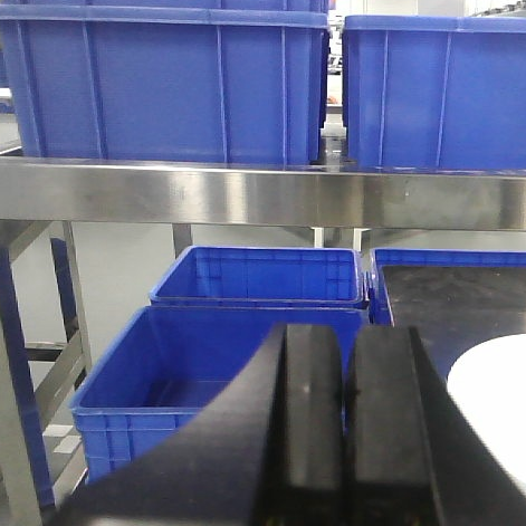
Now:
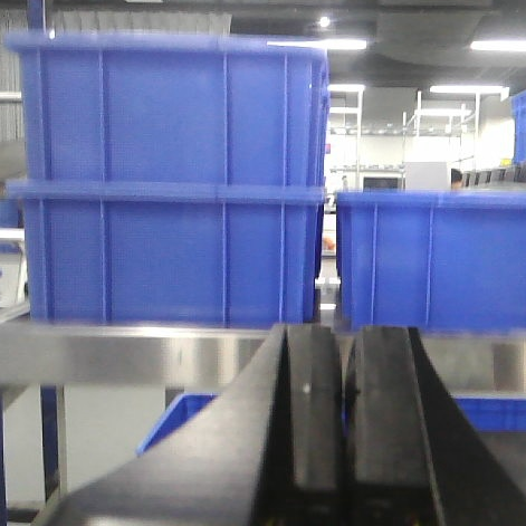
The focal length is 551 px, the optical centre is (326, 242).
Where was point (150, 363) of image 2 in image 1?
[152, 198]
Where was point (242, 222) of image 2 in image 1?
[240, 51]
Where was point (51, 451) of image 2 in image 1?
[67, 299]
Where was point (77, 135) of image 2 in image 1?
out of view
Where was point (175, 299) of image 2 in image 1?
[173, 136]
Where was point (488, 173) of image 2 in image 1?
[511, 6]
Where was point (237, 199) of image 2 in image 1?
[232, 20]
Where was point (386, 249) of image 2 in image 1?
[398, 82]
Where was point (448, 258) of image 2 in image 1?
[464, 92]
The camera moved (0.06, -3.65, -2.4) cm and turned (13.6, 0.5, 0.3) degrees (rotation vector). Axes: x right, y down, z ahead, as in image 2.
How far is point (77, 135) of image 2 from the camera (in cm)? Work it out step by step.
Same point in image 1: out of view, so can't triangulate
Estimated depth ≈ 62.3 cm
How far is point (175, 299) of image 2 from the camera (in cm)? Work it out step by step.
Same point in image 1: (173, 136)
Lens distortion: small
With the camera's turn undone = (173, 136) rotated by (-13.6, -0.5, -0.3) degrees = (170, 269)
Parallax in y = 269 − 299 = -30 px
Pixels from centre = 269 − 242 = 27 px
Depth = (focal length × move down − pixels from centre × move ahead) ÷ parallax = (551 × (-3.65) − 27 × (-2.4)) ÷ (-30) = (-2011.15 − (-64.8)) ÷ (-30) = -1946.35 ÷ (-30) = 64.9 cm
